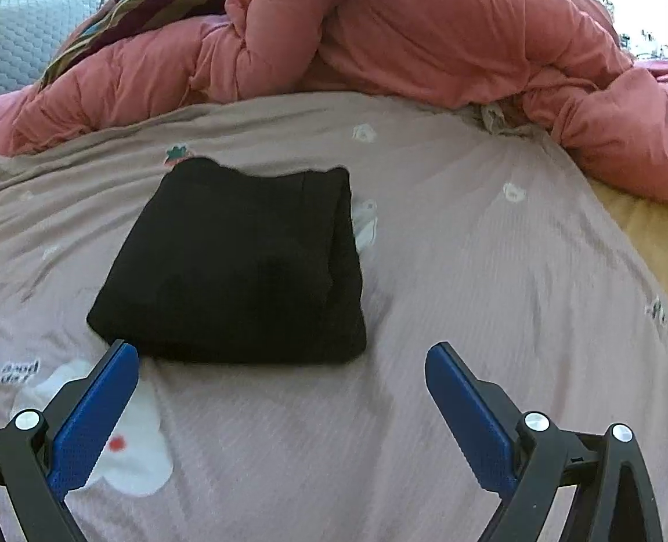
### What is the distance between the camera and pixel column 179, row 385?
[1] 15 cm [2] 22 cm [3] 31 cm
2

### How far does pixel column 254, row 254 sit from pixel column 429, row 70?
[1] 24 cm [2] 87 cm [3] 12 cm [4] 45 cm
4

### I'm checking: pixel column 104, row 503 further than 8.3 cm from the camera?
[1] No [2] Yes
2

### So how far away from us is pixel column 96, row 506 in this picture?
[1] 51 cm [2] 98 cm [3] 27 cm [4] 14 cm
4

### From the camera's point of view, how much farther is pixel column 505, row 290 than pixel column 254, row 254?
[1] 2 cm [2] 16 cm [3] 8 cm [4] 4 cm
4

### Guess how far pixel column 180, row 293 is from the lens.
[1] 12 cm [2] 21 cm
2

